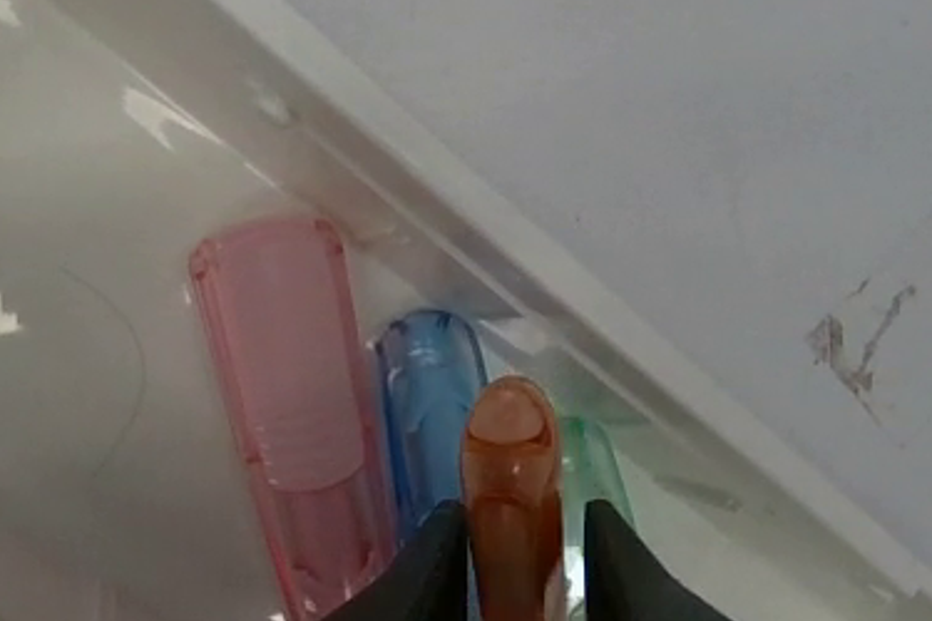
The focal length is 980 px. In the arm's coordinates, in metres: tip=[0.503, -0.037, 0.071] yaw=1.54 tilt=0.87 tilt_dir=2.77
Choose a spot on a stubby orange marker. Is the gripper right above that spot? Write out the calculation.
Stubby orange marker: pixel (510, 430)
Where the gripper would land: (525, 500)
Offset right in the picture: about -0.004 m
Offset up in the picture: about 0.012 m
Picture right, in the arm's axes = (cos(yaw), sin(yaw)) = (cos(1.54), sin(1.54)) = (0.031, 1.000)
Picture up, in the arm's axes = (-sin(yaw), cos(yaw)) = (-1.000, 0.031)
Move = offset right * picture right + offset up * picture up = -0.004 * (0.031, 1.000) + 0.012 * (-1.000, 0.031) = (-0.012, -0.004) m
New position = tip + move = (0.503, -0.037) + (-0.012, -0.004) = (0.491, -0.041) m
Distance to move = sqrt((-0.012)^2 + (-0.004)^2) = 0.013 m
Lined up (within 0.02 m)? 0.013 < 0.02, so yes
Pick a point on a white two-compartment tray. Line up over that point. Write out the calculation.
White two-compartment tray: pixel (3, 83)
Where the gripper would land: (525, 500)
Offset right in the picture: about -0.075 m
Offset up in the picture: about 0.068 m
Picture right, in the arm's axes = (cos(yaw), sin(yaw)) = (cos(1.54), sin(1.54)) = (0.031, 1.000)
Picture up, in the arm's axes = (-sin(yaw), cos(yaw)) = (-1.000, 0.031)
Move = offset right * picture right + offset up * picture up = -0.075 * (0.031, 1.000) + 0.068 * (-1.000, 0.031) = (-0.070, -0.073) m
New position = tip + move = (0.503, -0.037) + (-0.070, -0.073) = (0.433, -0.110) m
Distance to move = sqrt((-0.070)^2 + (-0.073)^2) = 0.101 m
Lined up to begin with (within 0.02 m)? 0.101 >= 0.02, so no
